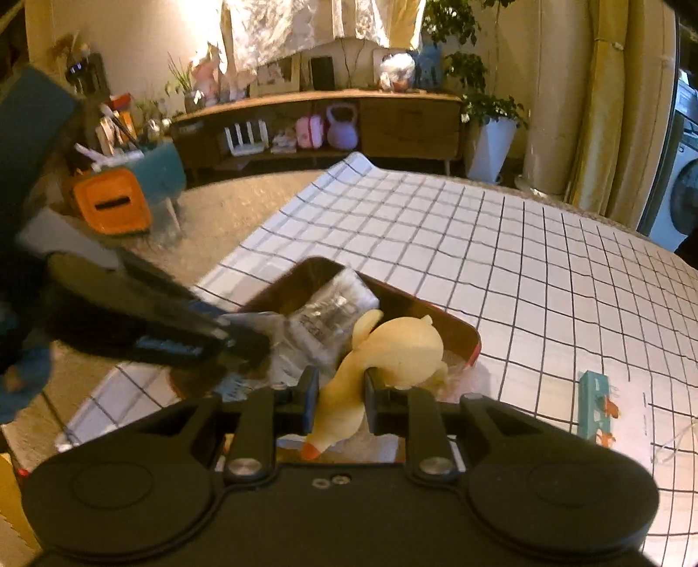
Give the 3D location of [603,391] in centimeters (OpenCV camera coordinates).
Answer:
(23.4, 8.4, 21.5)

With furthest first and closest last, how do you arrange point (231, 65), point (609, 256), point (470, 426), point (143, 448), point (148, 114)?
point (148, 114) > point (231, 65) > point (609, 256) > point (470, 426) > point (143, 448)

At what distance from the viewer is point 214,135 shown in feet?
5.458

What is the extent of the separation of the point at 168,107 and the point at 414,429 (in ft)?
7.990

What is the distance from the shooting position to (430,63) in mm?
1362

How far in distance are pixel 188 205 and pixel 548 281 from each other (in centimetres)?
63.4

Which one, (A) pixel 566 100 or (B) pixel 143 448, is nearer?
(B) pixel 143 448

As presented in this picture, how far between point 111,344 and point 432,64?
6.161 feet

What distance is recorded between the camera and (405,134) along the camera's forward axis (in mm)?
1460

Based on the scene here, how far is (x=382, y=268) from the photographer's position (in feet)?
1.297

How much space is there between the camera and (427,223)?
463 millimetres

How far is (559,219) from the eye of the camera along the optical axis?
1.519 ft

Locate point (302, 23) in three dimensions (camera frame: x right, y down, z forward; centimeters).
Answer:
(-22.1, -146.5, 126.6)

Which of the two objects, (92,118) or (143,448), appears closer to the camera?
(143,448)

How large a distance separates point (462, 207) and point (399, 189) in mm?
118

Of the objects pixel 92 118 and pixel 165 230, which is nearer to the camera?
pixel 165 230

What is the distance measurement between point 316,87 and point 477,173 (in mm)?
1019

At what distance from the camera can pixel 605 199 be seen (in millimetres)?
1143

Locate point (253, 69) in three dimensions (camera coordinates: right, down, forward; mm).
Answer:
(-523, -1328, 1492)

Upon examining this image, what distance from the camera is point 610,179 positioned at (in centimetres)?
107.1

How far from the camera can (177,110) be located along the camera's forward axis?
1695 millimetres

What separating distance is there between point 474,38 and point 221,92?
1.480 meters

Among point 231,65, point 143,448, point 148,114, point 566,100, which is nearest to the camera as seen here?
point 143,448
